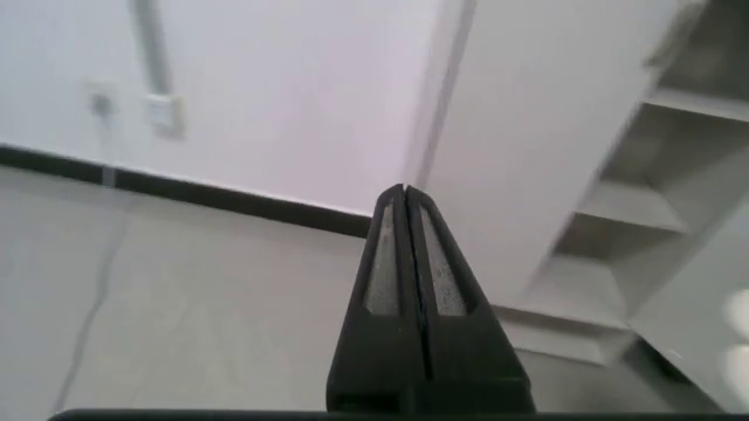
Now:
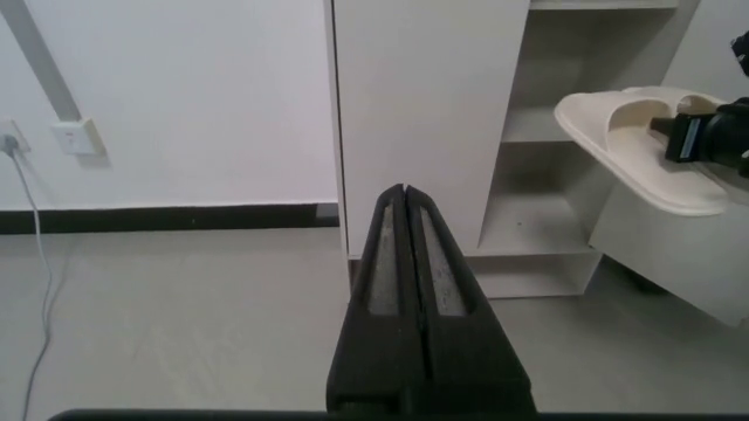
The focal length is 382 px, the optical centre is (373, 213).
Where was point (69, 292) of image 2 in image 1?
[128, 252]
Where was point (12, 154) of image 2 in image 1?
[103, 113]
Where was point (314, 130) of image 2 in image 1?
[386, 150]
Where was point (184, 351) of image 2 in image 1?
[226, 334]
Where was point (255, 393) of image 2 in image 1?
[286, 391]
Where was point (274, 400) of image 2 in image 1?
[303, 402]
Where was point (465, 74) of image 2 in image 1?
[562, 157]
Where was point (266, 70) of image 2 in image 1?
[356, 88]
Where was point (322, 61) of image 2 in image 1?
[412, 90]
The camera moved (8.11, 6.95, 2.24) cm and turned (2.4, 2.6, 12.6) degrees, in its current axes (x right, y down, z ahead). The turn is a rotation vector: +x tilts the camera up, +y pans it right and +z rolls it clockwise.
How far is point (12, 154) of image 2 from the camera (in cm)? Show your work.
Same point in image 1: (103, 113)
Lens distortion: small
Without the rotation = (103, 113) rotated by (-2.4, -2.6, -12.6) degrees = (64, 191)
Disparity in x = 64 − 12 = 52 px
Pixels from centre = 64 − 373 = -309 px
Depth = (focal length × move right − pixels from centre × move ahead) / disparity = (382 × 8.11 − (-309) × 2.24) / 52 = (3098.02 − (-692.16)) / 52 = 3790.18 / 52 = 72.9 cm
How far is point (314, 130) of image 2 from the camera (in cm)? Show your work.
Same point in image 1: (386, 150)
Lens distortion: small
Without the rotation = (386, 150) rotated by (-2.4, -2.6, -12.6) degrees = (357, 167)
Disparity in x = 357 − 314 = 43 px
Pixels from centre = 357 − 373 = -16 px
Depth = (focal length × move right − pixels from centre × move ahead) / disparity = (382 × 8.11 − (-16) × 2.24) / 43 = (3098.02 − (-35.84)) / 43 = 3133.86 / 43 = 72.9 cm
